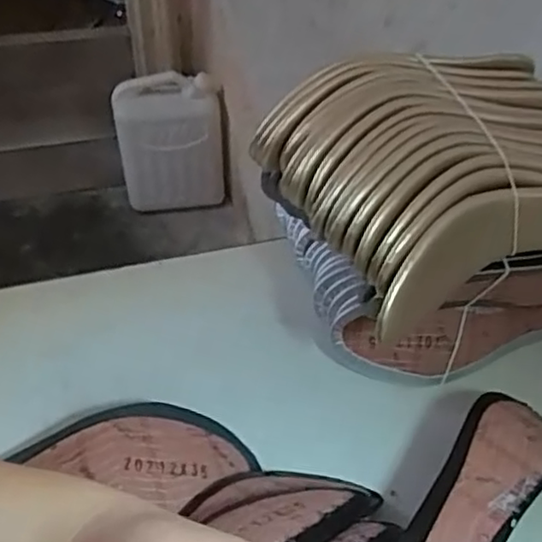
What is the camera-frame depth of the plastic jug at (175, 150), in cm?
183.0
